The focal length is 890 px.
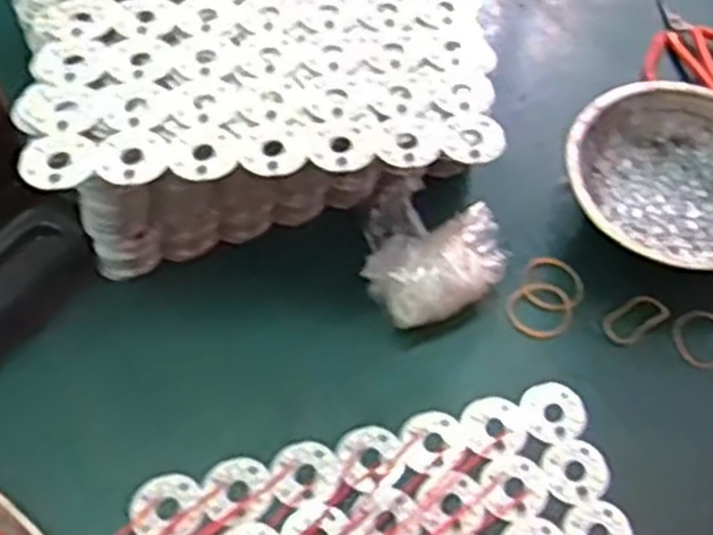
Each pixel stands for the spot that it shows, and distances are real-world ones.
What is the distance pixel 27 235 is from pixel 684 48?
0.415 metres

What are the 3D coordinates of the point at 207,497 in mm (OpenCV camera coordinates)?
(-65, 103, 418)

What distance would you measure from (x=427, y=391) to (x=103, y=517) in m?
0.155

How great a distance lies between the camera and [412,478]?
0.418 m

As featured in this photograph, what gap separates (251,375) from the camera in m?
0.452

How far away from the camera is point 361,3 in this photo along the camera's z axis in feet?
1.539

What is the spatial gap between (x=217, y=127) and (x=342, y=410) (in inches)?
5.79

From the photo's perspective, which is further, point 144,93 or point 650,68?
point 650,68

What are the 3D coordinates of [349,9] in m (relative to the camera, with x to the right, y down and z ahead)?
(-0.004, -0.136, 0.465)

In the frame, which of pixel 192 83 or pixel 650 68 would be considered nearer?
pixel 192 83

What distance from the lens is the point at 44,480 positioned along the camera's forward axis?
1.399ft

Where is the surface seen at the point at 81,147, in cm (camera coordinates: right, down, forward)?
(-12.2, -5.4, 41.5)

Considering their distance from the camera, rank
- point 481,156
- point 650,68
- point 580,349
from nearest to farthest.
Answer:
point 481,156, point 580,349, point 650,68

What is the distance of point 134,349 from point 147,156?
108 mm

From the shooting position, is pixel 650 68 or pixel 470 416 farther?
pixel 650 68

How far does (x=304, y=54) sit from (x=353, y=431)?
187 mm

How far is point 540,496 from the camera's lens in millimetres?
409

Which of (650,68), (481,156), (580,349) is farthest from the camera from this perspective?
(650,68)

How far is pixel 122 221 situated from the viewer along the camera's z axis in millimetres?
441

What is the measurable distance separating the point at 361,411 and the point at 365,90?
156 mm

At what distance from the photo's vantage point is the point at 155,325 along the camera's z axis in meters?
0.473

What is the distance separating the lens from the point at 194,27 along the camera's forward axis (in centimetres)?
45.9

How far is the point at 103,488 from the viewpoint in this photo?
424 millimetres
